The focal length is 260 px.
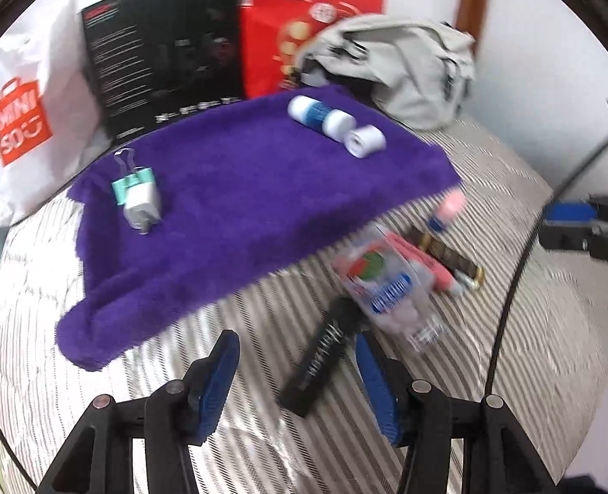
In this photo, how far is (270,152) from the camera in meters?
0.266

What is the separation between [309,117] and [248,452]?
0.319m

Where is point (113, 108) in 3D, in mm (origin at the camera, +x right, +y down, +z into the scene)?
(-260, -199, 254)

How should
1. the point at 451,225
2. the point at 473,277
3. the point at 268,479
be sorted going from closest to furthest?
1. the point at 268,479
2. the point at 473,277
3. the point at 451,225

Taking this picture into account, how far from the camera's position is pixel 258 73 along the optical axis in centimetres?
31.6

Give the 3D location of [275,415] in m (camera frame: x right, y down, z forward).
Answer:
(-0.016, 0.095, 0.125)

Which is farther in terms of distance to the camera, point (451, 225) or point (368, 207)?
point (451, 225)

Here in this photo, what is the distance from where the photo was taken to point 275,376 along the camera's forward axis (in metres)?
0.139

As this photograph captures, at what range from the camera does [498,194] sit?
267 millimetres

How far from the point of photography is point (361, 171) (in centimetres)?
25.4

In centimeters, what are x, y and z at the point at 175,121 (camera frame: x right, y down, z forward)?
(-18.6, -18.9, 32.1)

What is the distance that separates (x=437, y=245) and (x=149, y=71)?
0.393 m

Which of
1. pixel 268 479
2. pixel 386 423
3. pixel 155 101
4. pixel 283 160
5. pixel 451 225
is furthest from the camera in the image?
pixel 155 101

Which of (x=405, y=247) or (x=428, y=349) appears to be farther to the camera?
(x=405, y=247)

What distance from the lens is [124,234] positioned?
0.625 ft

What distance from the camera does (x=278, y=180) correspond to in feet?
0.781

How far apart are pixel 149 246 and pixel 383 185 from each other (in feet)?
0.628

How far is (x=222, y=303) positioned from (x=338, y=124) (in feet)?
0.713

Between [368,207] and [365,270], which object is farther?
[368,207]

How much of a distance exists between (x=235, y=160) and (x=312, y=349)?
0.668 ft

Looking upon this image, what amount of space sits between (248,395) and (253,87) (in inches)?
15.13

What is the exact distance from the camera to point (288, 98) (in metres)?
0.303

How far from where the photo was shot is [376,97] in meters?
0.335
